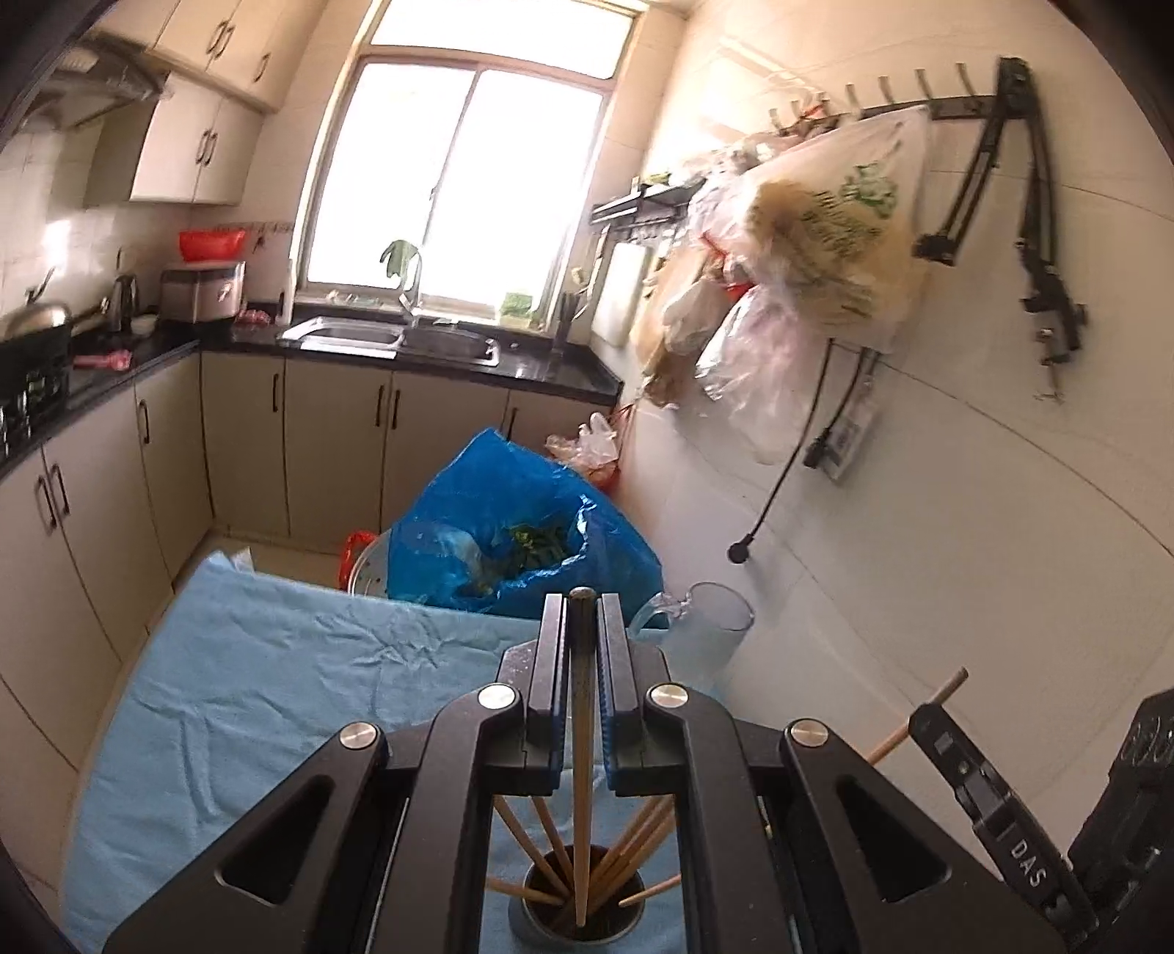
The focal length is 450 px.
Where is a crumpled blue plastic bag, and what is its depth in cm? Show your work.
Pixel: (500, 544)
Opposite edges: (408, 509), (651, 548)
Size in the image = sqrt((651 - 408)^2 + (548 - 509)^2) = 246 px
Real size ≈ 42.6 cm
Depth = focal length * real size / size in the image = 450 * 42.6 / 246 = 77.9 cm
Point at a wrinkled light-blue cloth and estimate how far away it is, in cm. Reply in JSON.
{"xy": [279, 690], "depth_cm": 35.0}
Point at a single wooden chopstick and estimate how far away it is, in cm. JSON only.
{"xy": [582, 771], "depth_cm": 11.1}
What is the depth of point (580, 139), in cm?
149.3
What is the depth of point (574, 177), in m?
1.576
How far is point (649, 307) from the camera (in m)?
1.052
